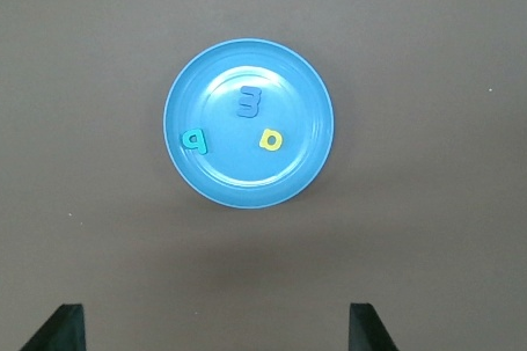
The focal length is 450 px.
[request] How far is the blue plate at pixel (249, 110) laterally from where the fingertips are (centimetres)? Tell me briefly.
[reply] It comes to 1.3 centimeters right.
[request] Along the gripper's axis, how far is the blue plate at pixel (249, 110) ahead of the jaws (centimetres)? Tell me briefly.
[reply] 38.0 centimeters.
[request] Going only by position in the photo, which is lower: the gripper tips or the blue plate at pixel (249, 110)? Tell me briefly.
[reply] In the photo, the gripper tips appear lower than the blue plate at pixel (249, 110).
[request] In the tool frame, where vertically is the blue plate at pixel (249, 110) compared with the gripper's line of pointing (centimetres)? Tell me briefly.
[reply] Roughly 6.9 centimeters up.
